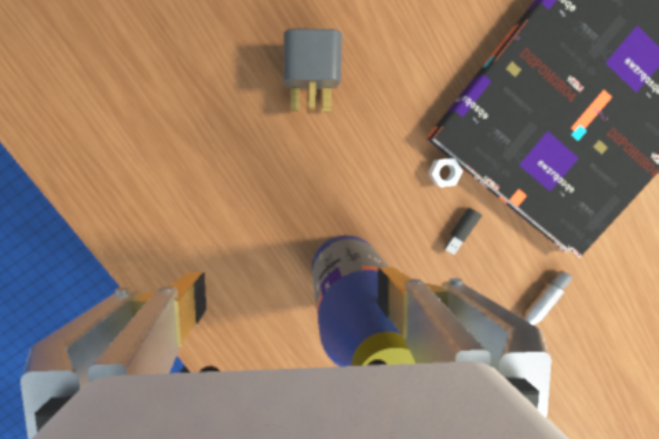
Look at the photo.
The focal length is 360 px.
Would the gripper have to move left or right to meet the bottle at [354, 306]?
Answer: Going by the photo, right.
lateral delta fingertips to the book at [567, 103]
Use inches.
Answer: For the book at [567, 103]: 7.6 inches right.
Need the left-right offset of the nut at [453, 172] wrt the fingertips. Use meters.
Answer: Looks like 0.122 meters right.
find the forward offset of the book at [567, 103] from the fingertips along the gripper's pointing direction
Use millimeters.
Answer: That'd be 94 millimeters.
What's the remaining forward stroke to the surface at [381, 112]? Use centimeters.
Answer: That'd be 11.3 centimeters.
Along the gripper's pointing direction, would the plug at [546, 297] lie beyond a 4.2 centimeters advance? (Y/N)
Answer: Y
